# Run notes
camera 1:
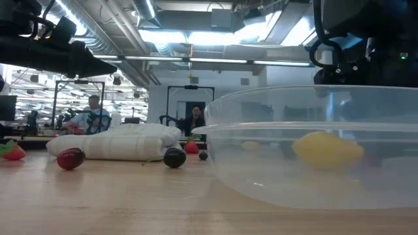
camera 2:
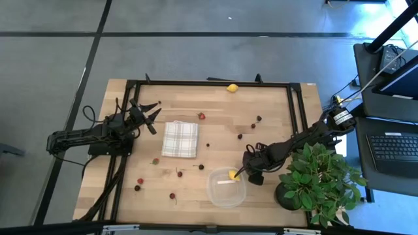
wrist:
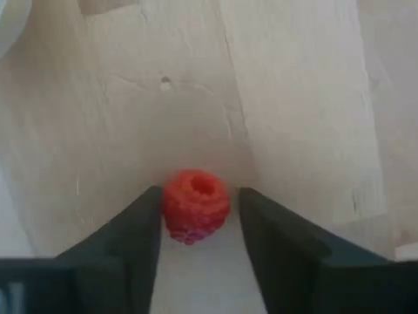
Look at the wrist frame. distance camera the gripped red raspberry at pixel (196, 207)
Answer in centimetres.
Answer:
9.1
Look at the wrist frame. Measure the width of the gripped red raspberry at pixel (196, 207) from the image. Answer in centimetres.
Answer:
2.2
